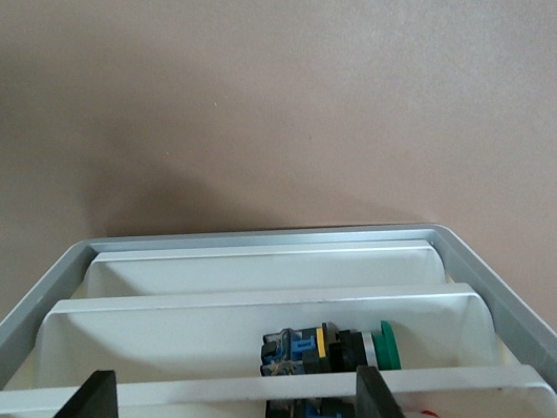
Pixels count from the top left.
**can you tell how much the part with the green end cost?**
No, the photo doesn't show what it cost.

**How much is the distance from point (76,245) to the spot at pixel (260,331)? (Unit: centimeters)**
around 15.8 cm

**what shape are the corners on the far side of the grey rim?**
They're rounded.

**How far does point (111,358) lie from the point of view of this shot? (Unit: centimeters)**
around 23.9 cm

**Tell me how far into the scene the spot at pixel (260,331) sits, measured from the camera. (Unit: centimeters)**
around 24.1 cm

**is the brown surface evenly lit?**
No, there's a soft darker shadow on its left side, just beyond the container.

